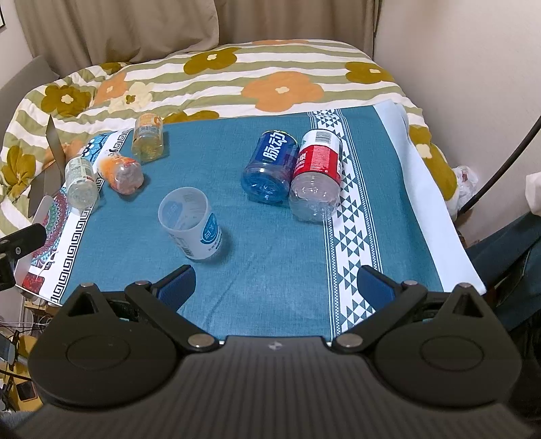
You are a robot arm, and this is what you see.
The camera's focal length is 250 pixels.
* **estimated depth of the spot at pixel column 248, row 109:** 79.7 cm
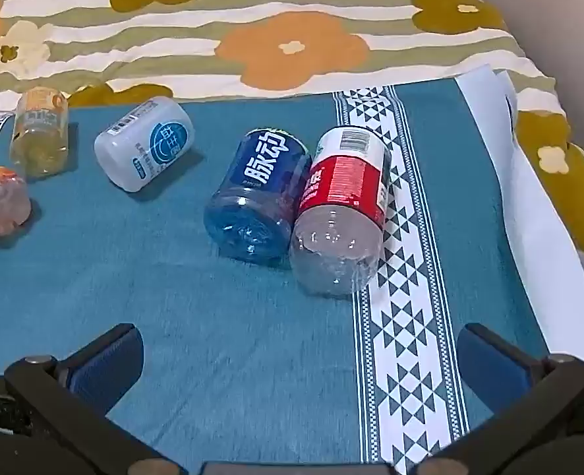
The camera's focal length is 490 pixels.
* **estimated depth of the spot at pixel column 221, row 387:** 31.8 cm
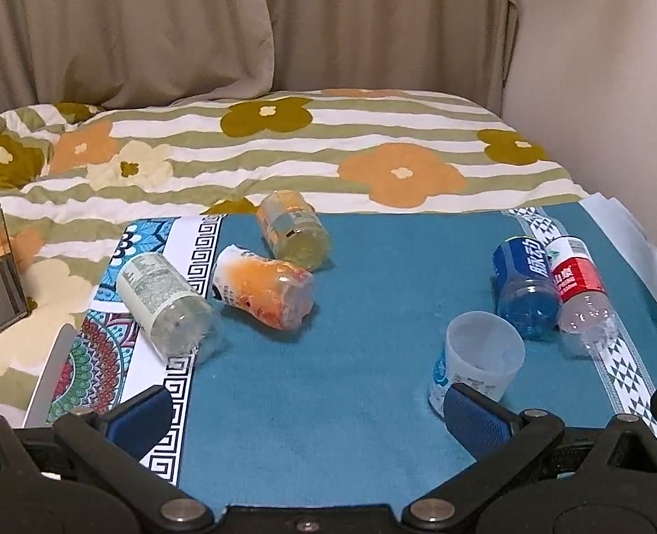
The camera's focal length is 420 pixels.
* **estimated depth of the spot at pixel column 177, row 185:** 95.3 cm
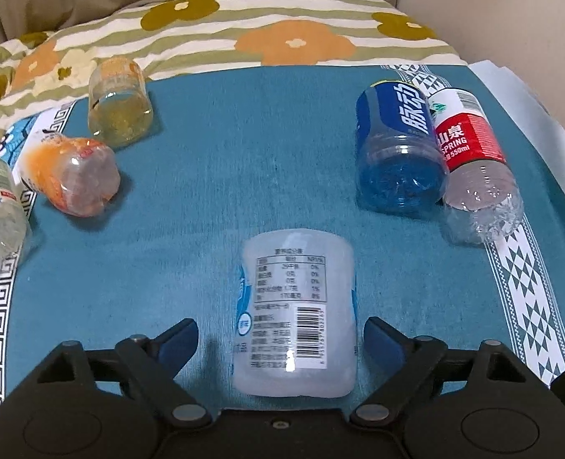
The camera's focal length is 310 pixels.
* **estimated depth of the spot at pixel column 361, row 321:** 18.5 cm
